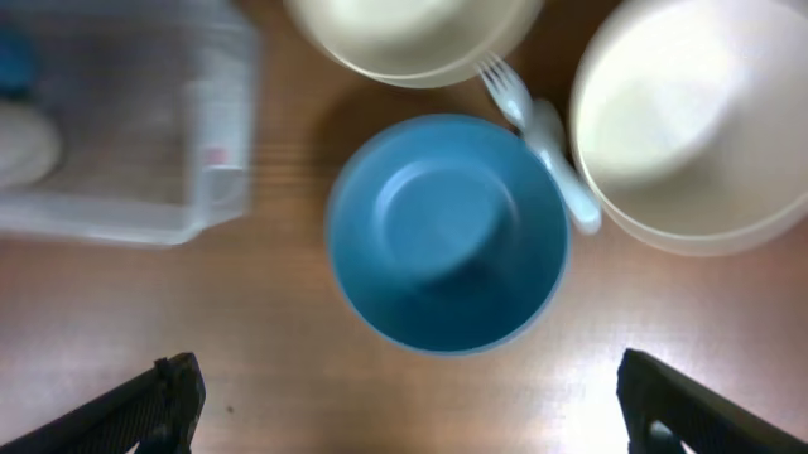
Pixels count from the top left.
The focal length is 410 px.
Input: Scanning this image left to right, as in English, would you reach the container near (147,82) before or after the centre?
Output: Before
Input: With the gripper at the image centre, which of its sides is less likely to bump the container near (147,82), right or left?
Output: Right
